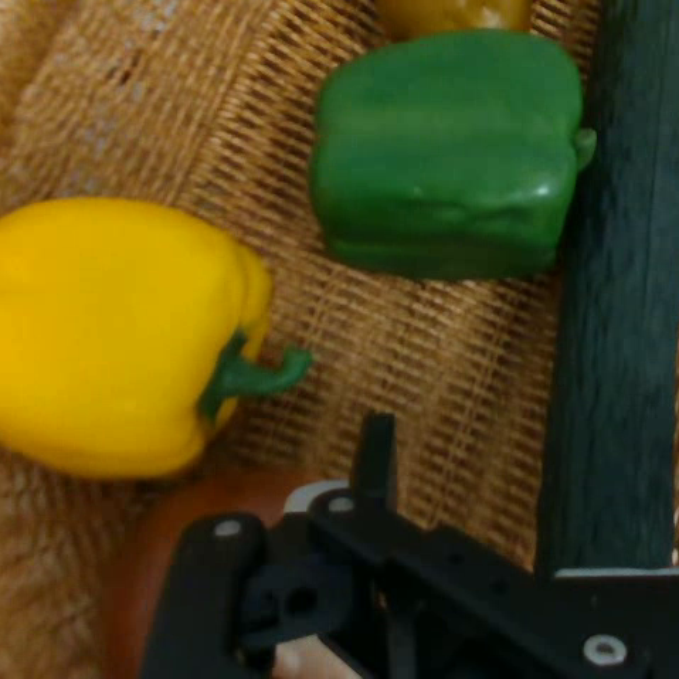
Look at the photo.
Is the green pepper near (x=452, y=146) wider than what fits between fingers that open to 6 inches? Return a boolean.
False

Picture-wise, does getting the yellow pepper near (x=128, y=309) to the green pepper near (x=452, y=146) require moving it down or up?
Up

To bring the yellow pepper near (x=128, y=309) to the green pepper near (x=452, y=146), is the motion to the right or to the left in the image?
Right

